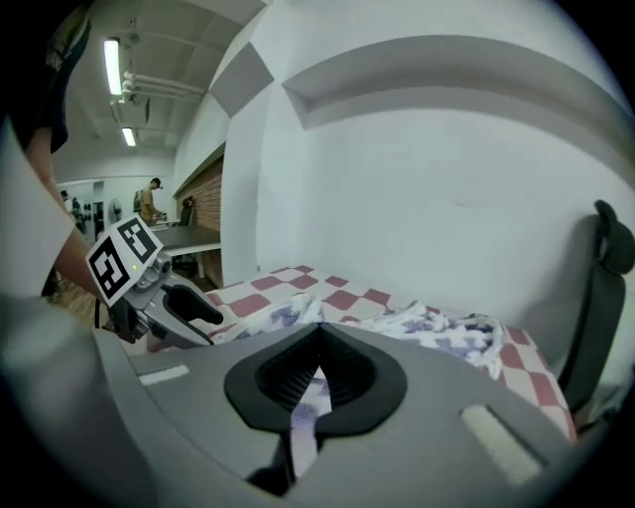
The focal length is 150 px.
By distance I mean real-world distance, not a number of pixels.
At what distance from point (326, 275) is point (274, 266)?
0.22 m

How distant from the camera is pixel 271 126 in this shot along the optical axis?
16.55 inches

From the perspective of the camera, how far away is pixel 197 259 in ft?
6.01

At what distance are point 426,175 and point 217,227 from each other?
1605mm

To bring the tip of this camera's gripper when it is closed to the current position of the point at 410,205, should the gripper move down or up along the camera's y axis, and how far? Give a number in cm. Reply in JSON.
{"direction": "up", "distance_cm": 17.6}

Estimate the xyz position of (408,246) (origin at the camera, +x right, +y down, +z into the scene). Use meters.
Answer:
(0.257, -0.008, 0.391)

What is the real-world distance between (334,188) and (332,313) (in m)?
0.40

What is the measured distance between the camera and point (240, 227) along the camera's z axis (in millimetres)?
566

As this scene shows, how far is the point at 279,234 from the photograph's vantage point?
0.57 metres

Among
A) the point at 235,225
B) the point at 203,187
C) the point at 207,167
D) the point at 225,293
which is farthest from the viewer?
the point at 203,187

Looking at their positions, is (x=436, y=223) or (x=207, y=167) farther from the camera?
(x=207, y=167)

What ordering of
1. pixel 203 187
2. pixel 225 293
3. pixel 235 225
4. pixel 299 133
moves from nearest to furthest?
pixel 225 293 < pixel 299 133 < pixel 235 225 < pixel 203 187

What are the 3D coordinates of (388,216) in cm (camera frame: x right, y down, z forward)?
(20.6, -9.7, 41.3)

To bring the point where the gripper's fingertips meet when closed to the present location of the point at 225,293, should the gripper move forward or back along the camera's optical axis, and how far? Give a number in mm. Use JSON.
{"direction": "forward", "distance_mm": 223}

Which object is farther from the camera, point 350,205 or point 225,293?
point 350,205

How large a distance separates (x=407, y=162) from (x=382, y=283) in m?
0.37

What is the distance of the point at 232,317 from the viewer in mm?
255

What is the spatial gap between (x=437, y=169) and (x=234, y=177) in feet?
2.42

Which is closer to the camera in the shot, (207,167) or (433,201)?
(433,201)

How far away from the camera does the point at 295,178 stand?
559 mm

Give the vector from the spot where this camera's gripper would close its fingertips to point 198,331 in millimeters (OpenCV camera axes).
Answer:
(-149, 55, 43)

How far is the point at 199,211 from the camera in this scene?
164.8 cm

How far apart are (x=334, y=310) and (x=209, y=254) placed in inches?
71.44

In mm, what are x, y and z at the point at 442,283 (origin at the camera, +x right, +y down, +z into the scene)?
(347, 95, 345)

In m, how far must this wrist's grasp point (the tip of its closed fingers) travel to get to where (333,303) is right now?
0.26

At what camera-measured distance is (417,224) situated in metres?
0.37

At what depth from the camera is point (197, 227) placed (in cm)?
149.0
